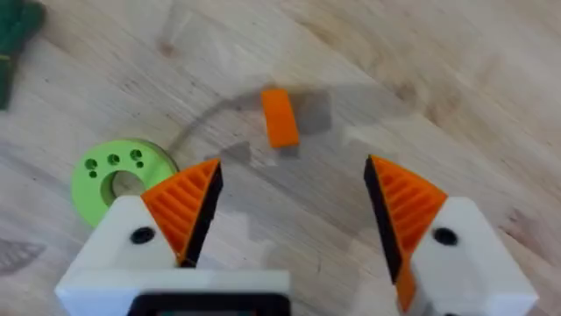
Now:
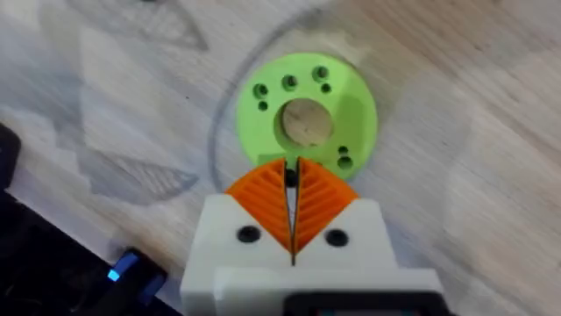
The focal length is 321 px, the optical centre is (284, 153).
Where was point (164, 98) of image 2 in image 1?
[12, 181]
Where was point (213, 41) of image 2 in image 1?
[56, 136]
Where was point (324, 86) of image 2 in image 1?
[139, 163]
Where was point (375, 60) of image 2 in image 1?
[177, 145]
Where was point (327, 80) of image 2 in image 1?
[141, 159]
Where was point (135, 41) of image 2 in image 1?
out of view
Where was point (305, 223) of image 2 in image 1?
moved
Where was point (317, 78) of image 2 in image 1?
[134, 157]
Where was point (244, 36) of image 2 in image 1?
[82, 132]
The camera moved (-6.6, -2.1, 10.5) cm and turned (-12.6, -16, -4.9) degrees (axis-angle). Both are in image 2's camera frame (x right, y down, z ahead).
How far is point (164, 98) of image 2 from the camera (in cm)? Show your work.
Match in image 1: (12, 181)
Lens distortion: small
Corrected for the turn = (12, 181) rotated by (12.6, 16, 4.9) degrees = (139, 95)
Disparity in x = 139 - 164 = -25 px
Pixels from centre = 139 - 284 = -145 px
Depth = (focal length × move right - pixels from centre × move ahead) / disparity = (321 × (-6.6) - (-145) × 10.5) / (-25) = (-2118.6 - (-1522.5)) / (-25) = -596.1 / (-25) = 23.8 cm
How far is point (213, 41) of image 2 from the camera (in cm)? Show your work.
Match in image 1: (56, 136)
Lens distortion: small
Corrected for the turn = (56, 136) rotated by (12.6, 16, 4.9) degrees = (170, 56)
Disparity in x = 170 - 213 = -43 px
Pixels from centre = 170 - 284 = -114 px
Depth = (focal length × move right - pixels from centre × move ahead) / disparity = (321 × (-6.6) - (-114) × 10.5) / (-43) = (-2118.6 - (-1197)) / (-43) = -921.6 / (-43) = 21.4 cm
